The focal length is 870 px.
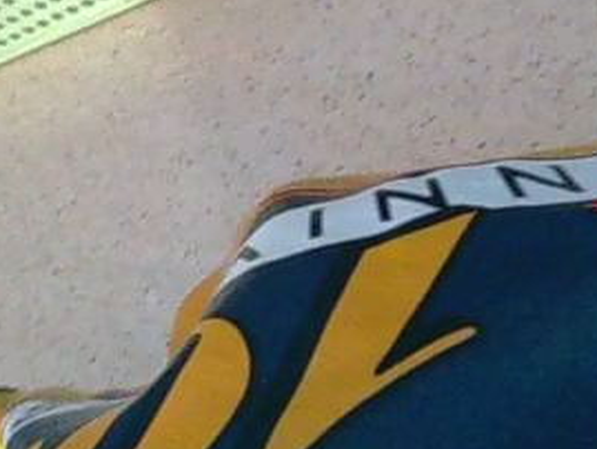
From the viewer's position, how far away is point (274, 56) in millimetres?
494

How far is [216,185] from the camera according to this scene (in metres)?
0.479

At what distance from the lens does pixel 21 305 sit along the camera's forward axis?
0.532 metres

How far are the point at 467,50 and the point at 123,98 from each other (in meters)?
0.235

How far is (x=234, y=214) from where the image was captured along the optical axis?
46.3 centimetres

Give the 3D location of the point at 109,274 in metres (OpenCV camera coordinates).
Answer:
(-0.110, 0.029, 0.498)

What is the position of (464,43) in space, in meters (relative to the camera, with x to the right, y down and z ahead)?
(0.080, -0.087, 0.425)

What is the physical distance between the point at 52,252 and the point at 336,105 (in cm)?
20.7

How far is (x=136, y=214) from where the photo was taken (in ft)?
1.660

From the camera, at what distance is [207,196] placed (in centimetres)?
47.9

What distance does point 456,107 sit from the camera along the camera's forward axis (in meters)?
0.413

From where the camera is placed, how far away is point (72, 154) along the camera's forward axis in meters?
0.562

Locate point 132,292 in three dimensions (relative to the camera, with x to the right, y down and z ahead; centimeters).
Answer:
(-9.4, 3.8, 48.4)

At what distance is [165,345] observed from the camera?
454mm
